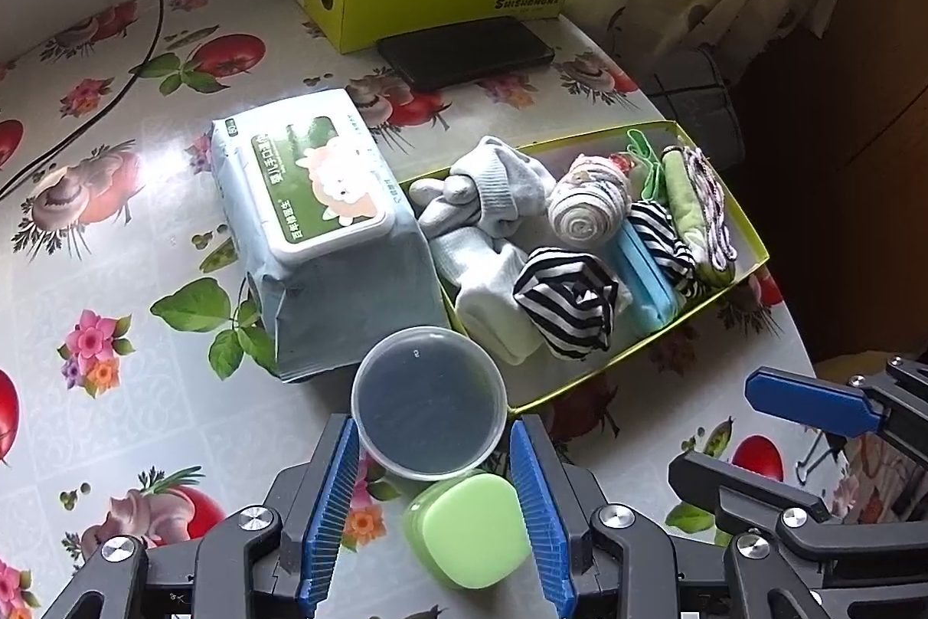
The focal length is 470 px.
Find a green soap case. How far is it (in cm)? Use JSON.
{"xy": [465, 528], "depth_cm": 18.7}
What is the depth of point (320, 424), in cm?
25.2
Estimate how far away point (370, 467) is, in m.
0.247
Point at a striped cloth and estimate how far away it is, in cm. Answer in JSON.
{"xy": [567, 293], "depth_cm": 23.8}
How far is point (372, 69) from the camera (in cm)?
37.1
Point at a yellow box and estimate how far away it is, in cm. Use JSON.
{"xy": [358, 3], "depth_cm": 32.9}
